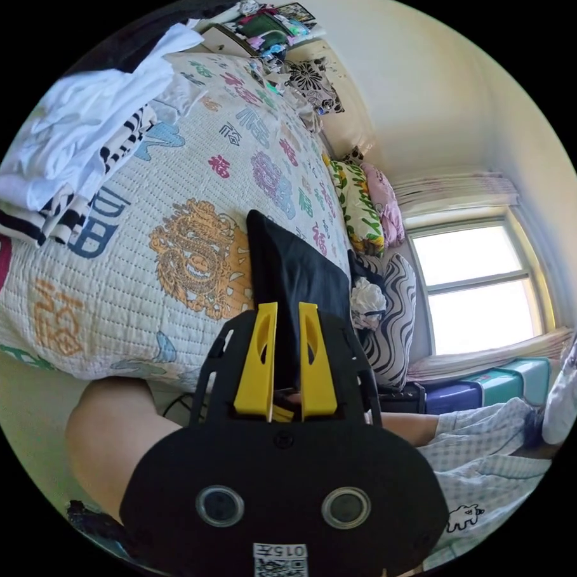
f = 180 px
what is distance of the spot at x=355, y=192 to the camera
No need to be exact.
It's roughly 1.34 metres from the lens.
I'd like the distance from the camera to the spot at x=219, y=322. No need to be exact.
Maybe 0.21 metres.
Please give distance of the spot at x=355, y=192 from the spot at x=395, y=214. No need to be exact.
approx 0.42 metres
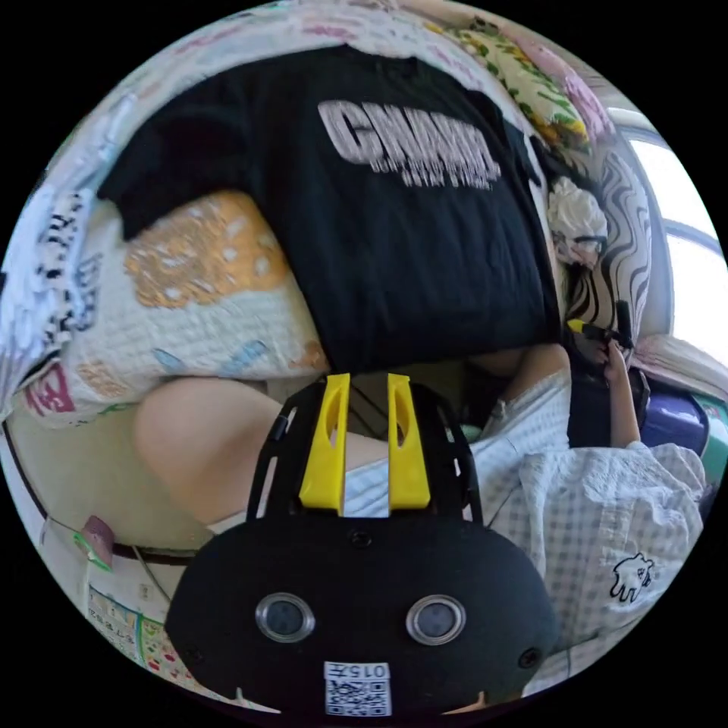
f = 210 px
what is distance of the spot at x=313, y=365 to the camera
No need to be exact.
It's roughly 0.26 metres from the lens.
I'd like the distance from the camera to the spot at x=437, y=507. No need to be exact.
Maybe 0.06 metres.
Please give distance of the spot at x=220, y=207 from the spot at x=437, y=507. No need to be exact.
approx 0.28 metres
